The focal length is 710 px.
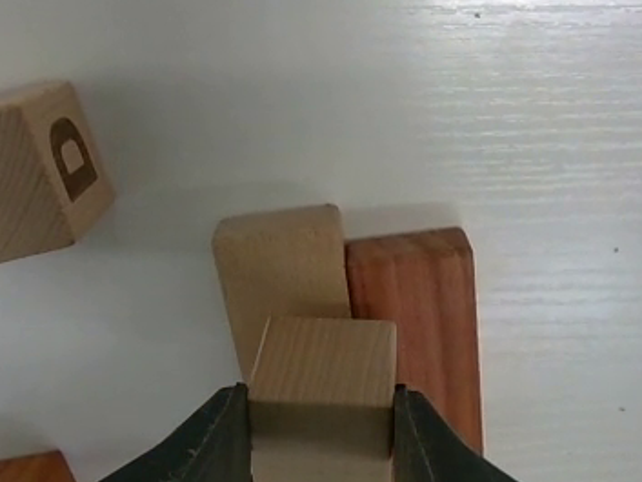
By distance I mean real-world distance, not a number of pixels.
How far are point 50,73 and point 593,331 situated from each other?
0.487ft

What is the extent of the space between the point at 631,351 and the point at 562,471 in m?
0.04

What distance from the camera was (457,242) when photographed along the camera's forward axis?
0.552ft

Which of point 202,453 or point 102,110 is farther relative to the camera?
point 102,110

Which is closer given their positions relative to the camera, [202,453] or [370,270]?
[202,453]

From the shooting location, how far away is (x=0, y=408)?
0.20 meters

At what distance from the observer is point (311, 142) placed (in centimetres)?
17.0

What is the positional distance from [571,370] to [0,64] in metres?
0.16

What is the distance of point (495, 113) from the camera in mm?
166

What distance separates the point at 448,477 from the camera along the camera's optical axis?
0.292 feet

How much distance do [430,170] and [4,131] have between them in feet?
0.30

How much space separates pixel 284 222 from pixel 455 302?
0.147 feet

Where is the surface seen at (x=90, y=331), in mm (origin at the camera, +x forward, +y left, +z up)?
(190, 61, -24)

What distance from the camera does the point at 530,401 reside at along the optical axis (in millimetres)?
194

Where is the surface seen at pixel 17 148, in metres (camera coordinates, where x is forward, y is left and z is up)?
(0.143, 0.059, 0.018)

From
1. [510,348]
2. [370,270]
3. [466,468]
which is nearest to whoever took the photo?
[466,468]

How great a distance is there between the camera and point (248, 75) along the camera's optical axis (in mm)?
165

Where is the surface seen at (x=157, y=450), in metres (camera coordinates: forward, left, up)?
(0.104, 0.024, -0.031)

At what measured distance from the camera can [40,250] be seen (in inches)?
5.94

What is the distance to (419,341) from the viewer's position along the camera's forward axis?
17.3 cm

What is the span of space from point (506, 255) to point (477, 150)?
0.093ft

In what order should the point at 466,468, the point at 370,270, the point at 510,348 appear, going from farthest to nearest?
1. the point at 510,348
2. the point at 370,270
3. the point at 466,468

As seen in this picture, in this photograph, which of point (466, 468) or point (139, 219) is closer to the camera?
point (466, 468)
